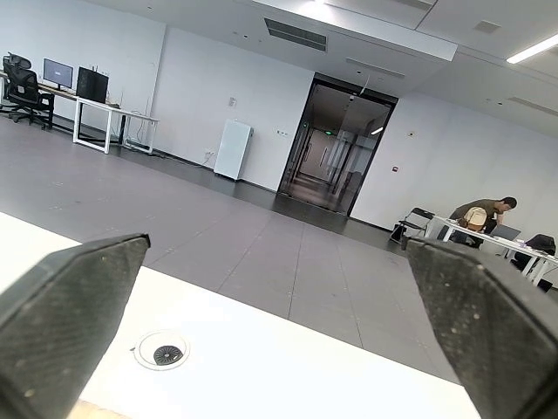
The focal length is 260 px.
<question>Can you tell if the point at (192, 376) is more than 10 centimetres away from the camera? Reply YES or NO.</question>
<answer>YES</answer>
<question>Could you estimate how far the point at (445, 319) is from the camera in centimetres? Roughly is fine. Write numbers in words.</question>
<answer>Seven centimetres</answer>
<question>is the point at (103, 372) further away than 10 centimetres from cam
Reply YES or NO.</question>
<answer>YES</answer>
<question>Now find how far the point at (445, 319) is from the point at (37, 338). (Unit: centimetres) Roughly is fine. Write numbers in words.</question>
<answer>Nine centimetres</answer>
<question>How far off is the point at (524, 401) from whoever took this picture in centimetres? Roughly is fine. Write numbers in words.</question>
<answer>Five centimetres</answer>
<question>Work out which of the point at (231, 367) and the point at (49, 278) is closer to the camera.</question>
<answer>The point at (49, 278)</answer>
